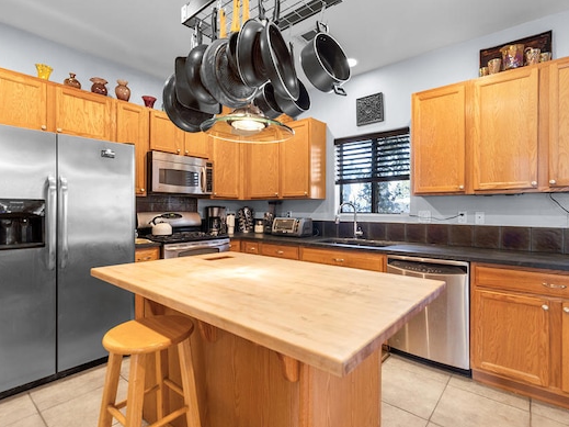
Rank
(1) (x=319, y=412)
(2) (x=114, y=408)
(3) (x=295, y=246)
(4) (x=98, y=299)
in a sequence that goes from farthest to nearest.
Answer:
1. (3) (x=295, y=246)
2. (4) (x=98, y=299)
3. (2) (x=114, y=408)
4. (1) (x=319, y=412)

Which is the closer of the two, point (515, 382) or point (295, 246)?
point (515, 382)

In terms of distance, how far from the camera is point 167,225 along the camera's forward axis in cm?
351

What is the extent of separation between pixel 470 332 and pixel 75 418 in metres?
2.66

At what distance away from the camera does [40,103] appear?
273 cm

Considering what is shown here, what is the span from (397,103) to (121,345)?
10.4ft

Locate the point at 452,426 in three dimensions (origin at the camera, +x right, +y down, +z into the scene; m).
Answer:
(0.99, 1.25, 1.77)

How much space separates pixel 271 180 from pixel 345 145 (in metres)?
1.03

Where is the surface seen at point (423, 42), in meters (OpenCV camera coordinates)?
(1.31, -1.61, 2.83)

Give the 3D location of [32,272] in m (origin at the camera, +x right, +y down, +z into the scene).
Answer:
(-1.77, 0.42, 2.31)

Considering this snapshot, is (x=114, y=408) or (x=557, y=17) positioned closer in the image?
(x=114, y=408)

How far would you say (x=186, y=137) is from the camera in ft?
12.3

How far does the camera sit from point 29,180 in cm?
230

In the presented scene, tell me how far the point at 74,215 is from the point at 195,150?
163 cm

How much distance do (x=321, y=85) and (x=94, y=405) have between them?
2.40m

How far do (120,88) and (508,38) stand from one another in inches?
144

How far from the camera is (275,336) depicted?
0.82 meters

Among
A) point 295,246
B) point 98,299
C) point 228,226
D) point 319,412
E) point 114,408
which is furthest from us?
point 228,226

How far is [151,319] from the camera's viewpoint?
1.57 meters

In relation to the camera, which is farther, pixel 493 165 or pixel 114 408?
pixel 493 165

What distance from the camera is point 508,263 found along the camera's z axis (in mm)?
2005

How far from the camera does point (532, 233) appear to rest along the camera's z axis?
2.40 metres

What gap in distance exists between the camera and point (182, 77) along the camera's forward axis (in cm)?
149
